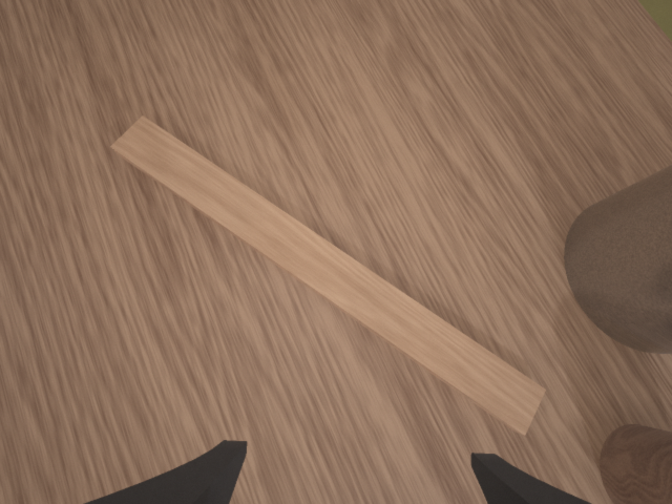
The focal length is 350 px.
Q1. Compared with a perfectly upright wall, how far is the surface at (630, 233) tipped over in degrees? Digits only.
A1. 0

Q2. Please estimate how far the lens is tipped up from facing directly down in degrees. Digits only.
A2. 16

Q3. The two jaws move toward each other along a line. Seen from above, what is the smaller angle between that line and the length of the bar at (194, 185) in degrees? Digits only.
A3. 32

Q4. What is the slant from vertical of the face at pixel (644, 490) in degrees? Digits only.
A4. 0

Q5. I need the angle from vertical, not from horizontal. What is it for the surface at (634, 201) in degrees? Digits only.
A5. 0

